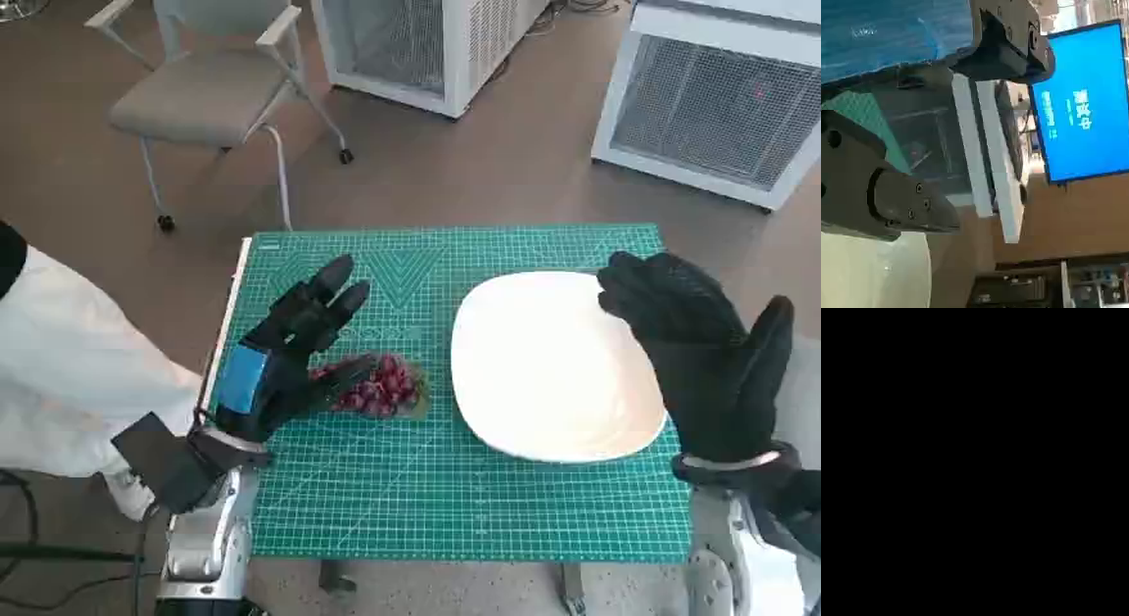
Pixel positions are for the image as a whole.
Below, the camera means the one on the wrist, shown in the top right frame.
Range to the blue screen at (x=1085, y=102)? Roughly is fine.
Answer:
about 134 cm
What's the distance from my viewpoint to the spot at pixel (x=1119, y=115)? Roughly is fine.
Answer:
about 134 cm
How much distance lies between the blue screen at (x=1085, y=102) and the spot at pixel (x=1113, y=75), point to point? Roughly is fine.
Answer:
about 13 cm
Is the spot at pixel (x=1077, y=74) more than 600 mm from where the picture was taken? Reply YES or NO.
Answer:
YES
